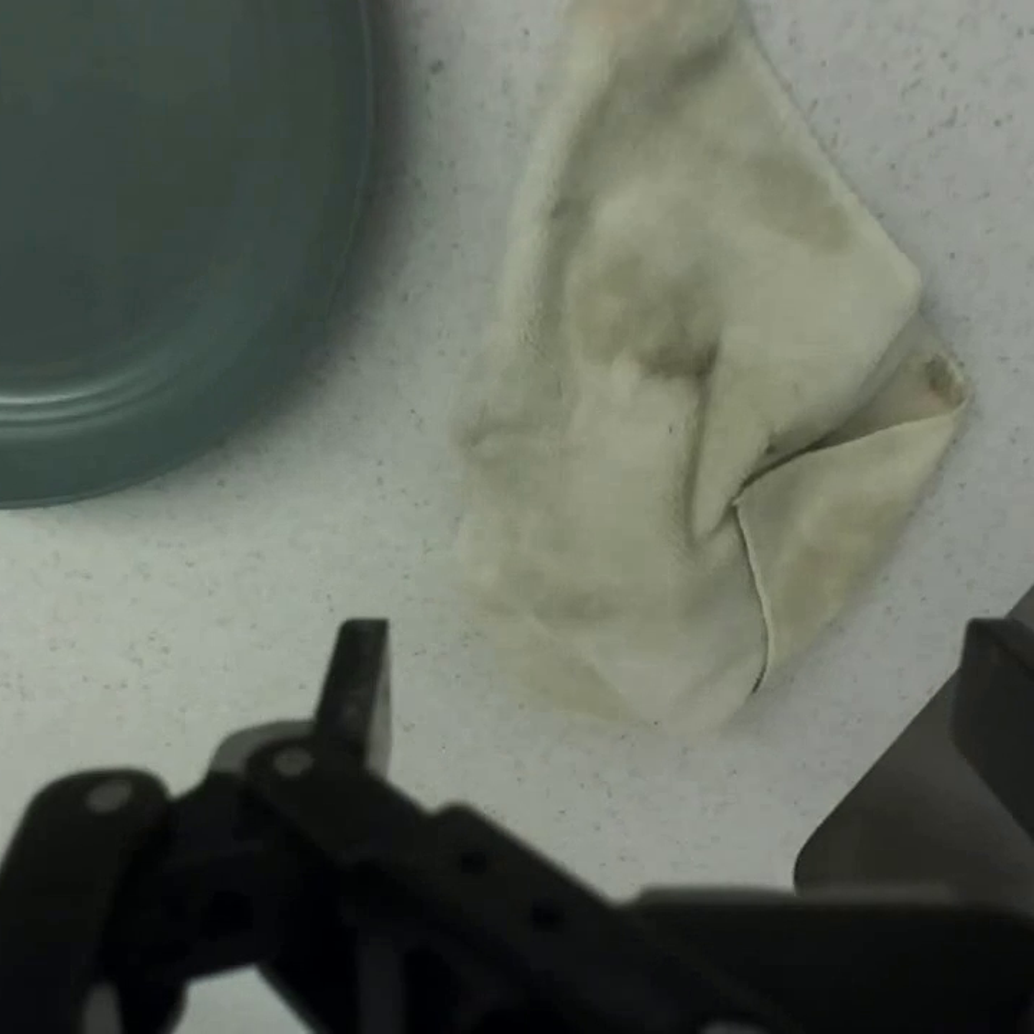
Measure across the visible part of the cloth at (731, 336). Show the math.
Actual span ≈ 19.4 cm
Endpoints: (636, 719), (791, 101)
Span in the image = √((791 − 636)² + (719 − 101)²) = 637 px
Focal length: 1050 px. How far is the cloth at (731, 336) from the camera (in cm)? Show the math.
Distance from the camera = focal length × actual span / span in the image = 1050 × 19.4 / 637 = 32.0 cm
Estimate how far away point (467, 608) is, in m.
0.373
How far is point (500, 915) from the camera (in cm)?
8.5
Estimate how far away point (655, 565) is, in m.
0.314
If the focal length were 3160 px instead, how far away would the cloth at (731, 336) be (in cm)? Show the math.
Distance from the camera = focal length × actual span / span in the image = 3160 × 19.4 / 637 = 96.2 cm
